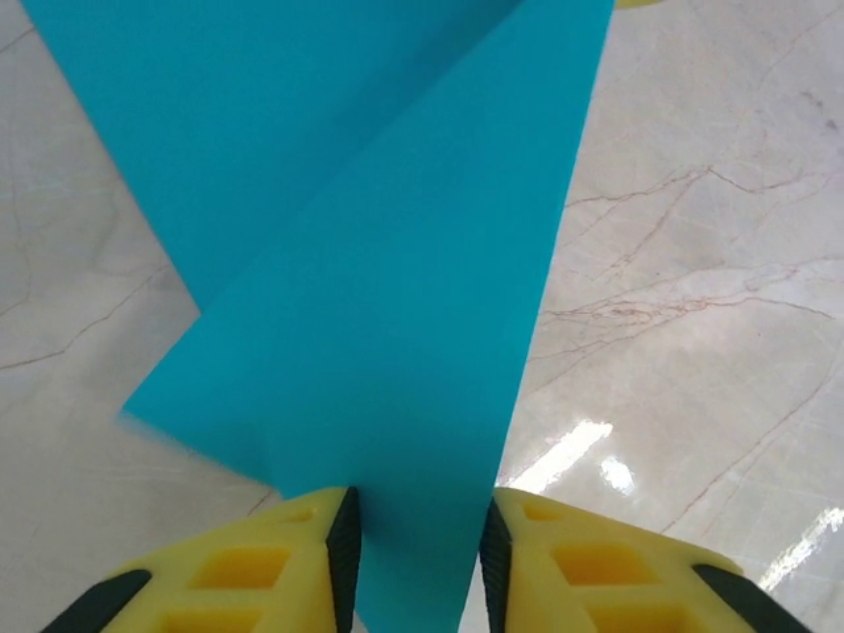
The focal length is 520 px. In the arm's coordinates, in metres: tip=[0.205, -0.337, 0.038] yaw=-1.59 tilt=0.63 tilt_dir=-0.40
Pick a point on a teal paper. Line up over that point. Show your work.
Teal paper: pixel (367, 293)
Spot straight below the gripper: (410, 506)
Offset right in the image ≈ -0.008 m
Offset up in the image ≈ 0.042 m
Image right, in the arm's axes = (cos(yaw), sin(yaw)) = (cos(-1.59), sin(-1.59)) = (-0.019, -1.000)
Image up, in the arm's axes = (-sin(yaw), cos(yaw)) = (1.000, -0.019)
Move = offset right * image right + offset up * image up = -0.008 * (-0.019, -1.000) + 0.042 * (1.000, -0.019) = (0.042, 0.007) m
New position = tip + move = (0.205, -0.337) + (0.042, 0.007) = (0.247, -0.330) m
Distance to move = sqrt(0.042^2 + 0.007^2) = 0.043 m
Already lined up (within 0.02 m)? 0.043 >= 0.02, so no
